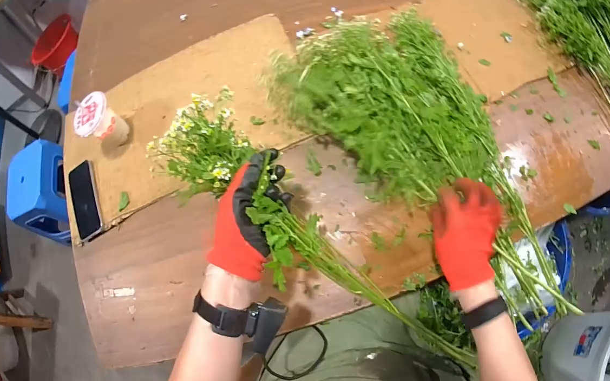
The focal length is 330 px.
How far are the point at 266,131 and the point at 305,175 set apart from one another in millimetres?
107

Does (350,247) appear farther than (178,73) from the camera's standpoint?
No

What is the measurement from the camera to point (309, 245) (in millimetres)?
416

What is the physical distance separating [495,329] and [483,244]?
0.121 metres

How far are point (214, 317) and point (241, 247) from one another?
0.293 ft

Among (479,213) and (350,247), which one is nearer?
(479,213)

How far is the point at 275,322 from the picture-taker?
37.6 centimetres

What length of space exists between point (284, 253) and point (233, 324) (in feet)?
0.346

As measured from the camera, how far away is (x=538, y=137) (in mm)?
535

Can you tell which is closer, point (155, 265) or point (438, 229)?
point (438, 229)

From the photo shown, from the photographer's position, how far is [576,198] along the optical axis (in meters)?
0.496

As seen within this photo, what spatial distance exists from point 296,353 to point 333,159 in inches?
12.97

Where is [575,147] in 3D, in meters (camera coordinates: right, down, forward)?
(0.553, -0.087, 0.514)

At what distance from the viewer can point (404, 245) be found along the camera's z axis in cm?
51.9

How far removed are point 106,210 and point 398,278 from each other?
0.563m

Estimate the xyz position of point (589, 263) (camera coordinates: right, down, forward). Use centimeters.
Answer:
(129.2, 36.5, 109.1)

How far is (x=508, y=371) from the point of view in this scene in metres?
0.305

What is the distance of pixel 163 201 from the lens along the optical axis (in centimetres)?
59.1

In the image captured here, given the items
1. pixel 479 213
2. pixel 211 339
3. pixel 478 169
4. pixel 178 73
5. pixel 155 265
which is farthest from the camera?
pixel 178 73

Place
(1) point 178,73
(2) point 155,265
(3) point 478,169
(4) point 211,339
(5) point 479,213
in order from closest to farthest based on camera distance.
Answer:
(4) point 211,339, (5) point 479,213, (3) point 478,169, (2) point 155,265, (1) point 178,73

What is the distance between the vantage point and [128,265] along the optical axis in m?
0.565

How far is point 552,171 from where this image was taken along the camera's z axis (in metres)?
0.516

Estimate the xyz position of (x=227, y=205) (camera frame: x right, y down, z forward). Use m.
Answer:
(-0.089, 0.017, 0.374)
